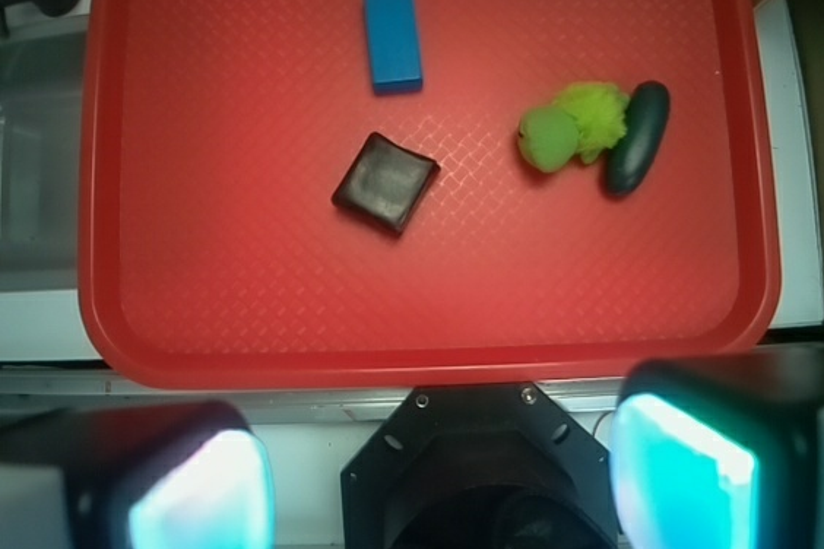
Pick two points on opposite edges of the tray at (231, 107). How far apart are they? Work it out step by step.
Actual size ≈ 40.9 cm
Edge pixels: (82, 146), (767, 146)
Size in the image = 767 - 82 = 685 px
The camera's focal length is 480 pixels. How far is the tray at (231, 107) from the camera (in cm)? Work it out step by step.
Depth = focal length · actual size / size in the image = 480 · 40.9 / 685 = 28.7 cm
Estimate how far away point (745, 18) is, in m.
0.286
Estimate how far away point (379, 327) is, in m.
0.282
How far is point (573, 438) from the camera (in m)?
0.266
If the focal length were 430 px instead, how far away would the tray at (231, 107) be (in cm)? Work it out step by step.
Depth = focal length · actual size / size in the image = 430 · 40.9 / 685 = 25.7 cm
